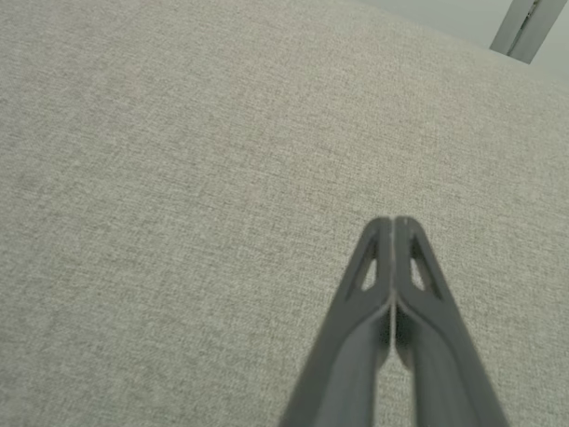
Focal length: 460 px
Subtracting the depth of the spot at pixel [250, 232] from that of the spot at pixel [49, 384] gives -4.3 centimeters.
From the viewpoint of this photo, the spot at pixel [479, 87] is 32.2 centimeters away.
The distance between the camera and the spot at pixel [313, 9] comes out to 36.2 centimeters.
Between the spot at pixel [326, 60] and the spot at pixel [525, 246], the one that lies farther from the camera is the spot at pixel [326, 60].
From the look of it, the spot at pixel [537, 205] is 23.5 centimeters from the camera.
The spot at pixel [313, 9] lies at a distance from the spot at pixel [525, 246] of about 25.4 centimeters.
